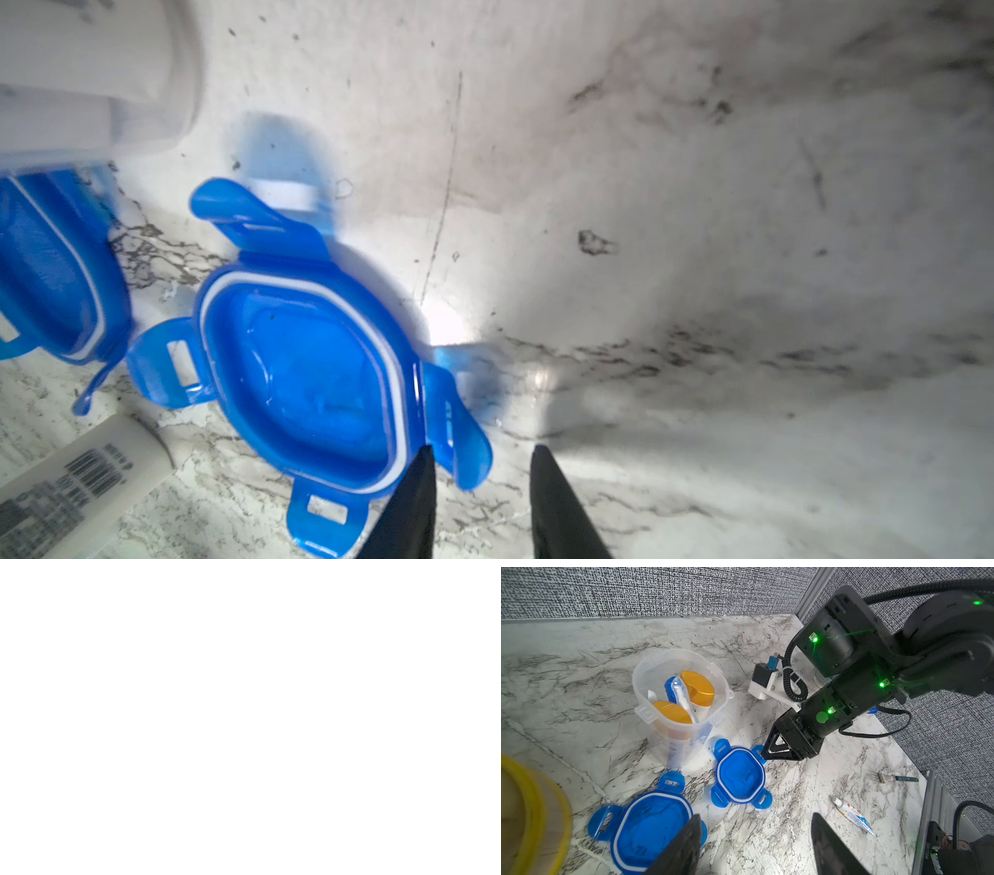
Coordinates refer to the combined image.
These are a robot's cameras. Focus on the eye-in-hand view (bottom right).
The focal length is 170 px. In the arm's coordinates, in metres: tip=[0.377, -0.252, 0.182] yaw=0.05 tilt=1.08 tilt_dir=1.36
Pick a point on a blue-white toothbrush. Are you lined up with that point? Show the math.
Blue-white toothbrush: pixel (680, 694)
Spot straight below the gripper: (697, 831)
Gap right in the picture ≈ -0.054 m
Gap up in the picture ≈ 0.098 m
Picture right, in the arm's axes = (cos(yaw), sin(yaw)) = (cos(0.05), sin(0.05)) = (0.999, 0.050)
Picture up, in the arm's axes = (-sin(yaw), cos(yaw)) = (-0.050, 0.999)
Move = gap right × picture right + gap up × picture up = -0.054 × (0.999, 0.050) + 0.098 × (-0.050, 0.999) = (-0.059, 0.095) m
Goal = tip + move = (0.377, -0.252) + (-0.059, 0.095) = (0.318, -0.157) m
Length of the move = √((-0.059)² + 0.095²) = 0.112 m
Lined up (within 0.02 m)? 0.112 ≥ 0.02, so no
